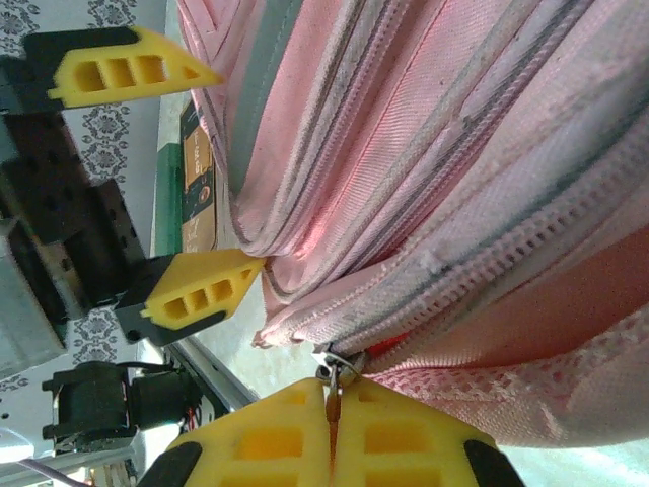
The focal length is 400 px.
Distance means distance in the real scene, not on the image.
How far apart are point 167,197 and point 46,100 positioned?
0.385 metres

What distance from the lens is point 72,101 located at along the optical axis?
151 millimetres

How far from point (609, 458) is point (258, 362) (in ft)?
0.898

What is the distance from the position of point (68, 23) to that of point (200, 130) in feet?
1.277

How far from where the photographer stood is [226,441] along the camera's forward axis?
0.064 meters

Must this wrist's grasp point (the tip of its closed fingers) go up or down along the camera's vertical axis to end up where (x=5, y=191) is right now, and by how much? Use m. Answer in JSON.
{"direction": "up", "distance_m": 0.058}

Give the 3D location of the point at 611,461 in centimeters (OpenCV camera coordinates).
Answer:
(10.3, 7.7, 14.2)

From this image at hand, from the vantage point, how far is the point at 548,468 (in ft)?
0.523

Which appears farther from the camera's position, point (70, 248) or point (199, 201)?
point (199, 201)

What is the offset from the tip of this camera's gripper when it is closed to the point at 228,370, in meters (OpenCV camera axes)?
(-0.101, 0.093, 0.321)

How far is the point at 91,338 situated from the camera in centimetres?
71.2

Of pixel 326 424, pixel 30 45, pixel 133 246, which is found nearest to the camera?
pixel 326 424

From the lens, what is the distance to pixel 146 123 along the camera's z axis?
0.709m

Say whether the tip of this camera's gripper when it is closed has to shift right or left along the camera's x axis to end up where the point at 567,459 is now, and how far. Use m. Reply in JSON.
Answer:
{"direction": "right", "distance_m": 0.094}

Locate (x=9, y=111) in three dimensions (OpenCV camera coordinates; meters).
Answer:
(-0.118, -0.051, 0.147)

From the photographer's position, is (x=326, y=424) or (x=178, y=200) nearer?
(x=326, y=424)

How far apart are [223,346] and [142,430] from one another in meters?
0.154

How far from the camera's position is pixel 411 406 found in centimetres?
7.5

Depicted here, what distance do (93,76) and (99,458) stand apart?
0.710m

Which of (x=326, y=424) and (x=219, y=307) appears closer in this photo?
(x=326, y=424)

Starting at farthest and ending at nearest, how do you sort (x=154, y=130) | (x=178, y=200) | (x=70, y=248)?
(x=154, y=130) > (x=178, y=200) > (x=70, y=248)

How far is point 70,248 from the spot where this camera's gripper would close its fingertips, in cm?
15.6

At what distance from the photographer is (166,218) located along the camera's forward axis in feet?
1.709

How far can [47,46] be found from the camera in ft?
0.477

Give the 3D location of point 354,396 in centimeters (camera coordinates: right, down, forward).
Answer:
(0.6, 3.0, 8.0)

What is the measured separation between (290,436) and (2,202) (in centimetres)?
16.0

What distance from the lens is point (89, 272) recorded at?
0.193 meters
